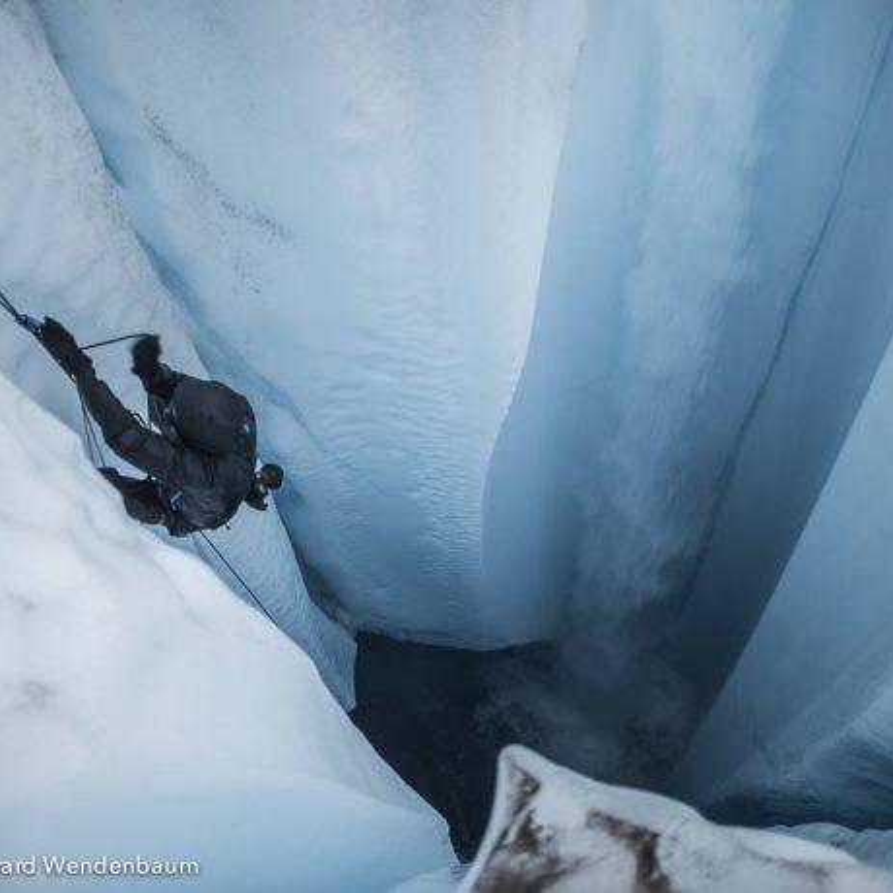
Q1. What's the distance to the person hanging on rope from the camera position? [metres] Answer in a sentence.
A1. The distance between the camera and the person hanging on rope comes out to 3.80 m.

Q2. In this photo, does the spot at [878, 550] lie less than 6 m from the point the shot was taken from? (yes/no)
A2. Yes.

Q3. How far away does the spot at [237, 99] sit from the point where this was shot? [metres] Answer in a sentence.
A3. Looking through the camera, the spot at [237, 99] is about 3.64 m away.

